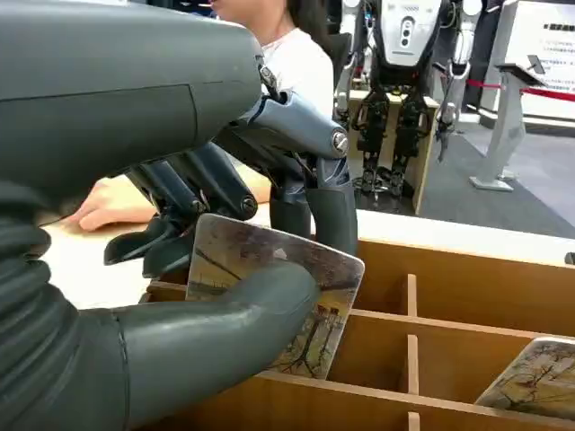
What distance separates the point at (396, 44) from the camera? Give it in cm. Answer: 173.1 centimeters
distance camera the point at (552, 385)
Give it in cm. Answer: 10.0 centimeters
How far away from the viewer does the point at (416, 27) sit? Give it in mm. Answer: 1690 millimeters
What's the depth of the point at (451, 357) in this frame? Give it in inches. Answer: 5.2 inches
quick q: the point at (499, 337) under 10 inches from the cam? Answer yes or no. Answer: Yes
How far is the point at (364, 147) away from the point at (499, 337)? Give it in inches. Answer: 79.0 inches
